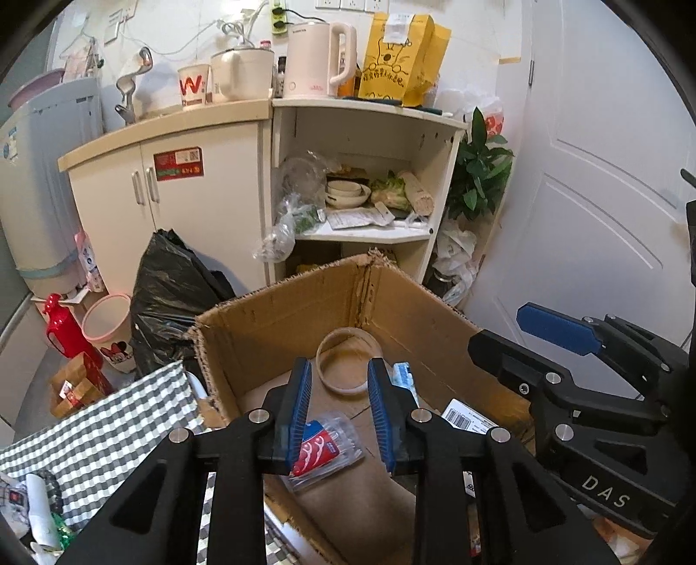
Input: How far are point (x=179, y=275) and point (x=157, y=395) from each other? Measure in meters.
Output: 0.437 m
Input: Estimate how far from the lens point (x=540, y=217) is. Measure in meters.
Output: 0.657 m
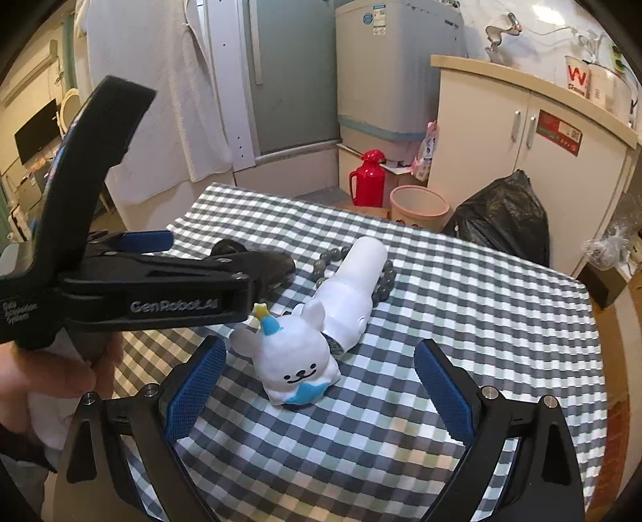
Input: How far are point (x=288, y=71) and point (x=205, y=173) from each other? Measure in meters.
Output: 0.628 m
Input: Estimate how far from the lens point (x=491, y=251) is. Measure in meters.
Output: 0.237 m
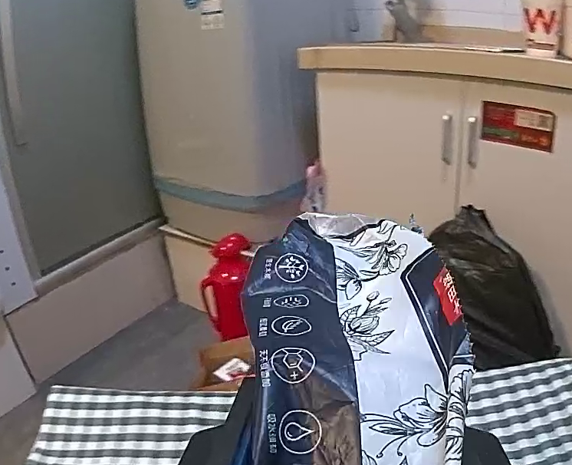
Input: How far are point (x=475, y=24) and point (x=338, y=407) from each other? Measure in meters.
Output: 1.313 m
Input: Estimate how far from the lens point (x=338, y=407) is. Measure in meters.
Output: 0.093 m
